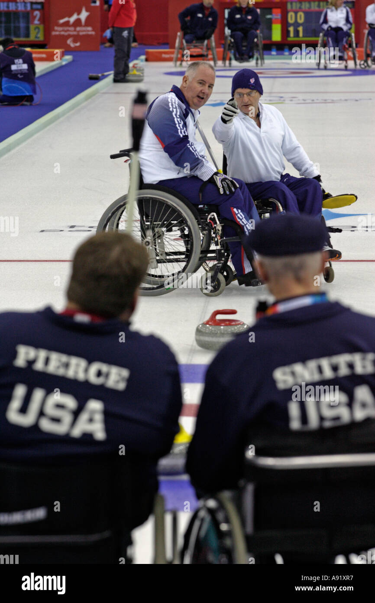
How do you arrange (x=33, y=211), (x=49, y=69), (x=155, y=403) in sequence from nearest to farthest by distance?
(x=155, y=403) < (x=33, y=211) < (x=49, y=69)

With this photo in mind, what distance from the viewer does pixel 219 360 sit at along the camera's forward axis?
180 centimetres

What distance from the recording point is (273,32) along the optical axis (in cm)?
2242

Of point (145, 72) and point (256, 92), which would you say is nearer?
point (256, 92)

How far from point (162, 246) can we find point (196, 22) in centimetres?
1410

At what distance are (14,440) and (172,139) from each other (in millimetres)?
2925

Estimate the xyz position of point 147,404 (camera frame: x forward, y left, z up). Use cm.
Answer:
(182, 9, -23)

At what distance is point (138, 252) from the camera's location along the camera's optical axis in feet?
6.27

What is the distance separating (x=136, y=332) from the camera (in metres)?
1.90

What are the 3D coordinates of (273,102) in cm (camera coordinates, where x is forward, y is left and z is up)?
(1320, -141, 324)

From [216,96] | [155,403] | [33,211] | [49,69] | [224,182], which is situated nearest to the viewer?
[155,403]

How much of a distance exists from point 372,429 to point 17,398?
2.53 feet

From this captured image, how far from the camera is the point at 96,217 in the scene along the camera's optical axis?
6656mm

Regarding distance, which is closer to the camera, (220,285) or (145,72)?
(220,285)

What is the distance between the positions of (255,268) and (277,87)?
36.9ft

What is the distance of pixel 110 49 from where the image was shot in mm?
24438

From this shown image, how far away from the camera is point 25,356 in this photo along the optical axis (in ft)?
5.83

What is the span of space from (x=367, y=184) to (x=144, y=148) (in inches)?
144

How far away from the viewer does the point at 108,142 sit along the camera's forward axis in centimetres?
996

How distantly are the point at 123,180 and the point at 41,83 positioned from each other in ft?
28.6

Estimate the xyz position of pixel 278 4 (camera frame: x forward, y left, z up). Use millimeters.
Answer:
(21797, -2456, 7986)

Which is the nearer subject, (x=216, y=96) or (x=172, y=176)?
(x=172, y=176)

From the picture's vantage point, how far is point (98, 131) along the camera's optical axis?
1079 cm
